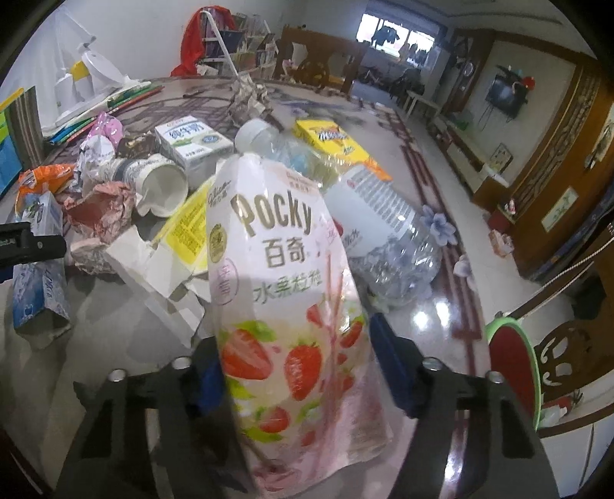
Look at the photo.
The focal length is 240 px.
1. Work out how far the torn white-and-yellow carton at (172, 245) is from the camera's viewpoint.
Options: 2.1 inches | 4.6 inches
4.6 inches
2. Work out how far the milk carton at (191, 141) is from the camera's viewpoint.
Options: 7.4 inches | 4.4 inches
7.4 inches
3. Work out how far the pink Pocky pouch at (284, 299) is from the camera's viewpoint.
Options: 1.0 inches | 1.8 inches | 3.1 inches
3.1 inches
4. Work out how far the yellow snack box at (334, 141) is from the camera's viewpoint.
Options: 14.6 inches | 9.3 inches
9.3 inches
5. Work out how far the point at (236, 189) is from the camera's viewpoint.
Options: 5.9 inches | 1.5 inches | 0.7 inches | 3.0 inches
3.0 inches
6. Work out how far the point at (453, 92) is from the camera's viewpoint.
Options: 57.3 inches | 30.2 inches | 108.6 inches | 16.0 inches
108.6 inches
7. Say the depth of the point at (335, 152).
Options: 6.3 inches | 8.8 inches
8.8 inches
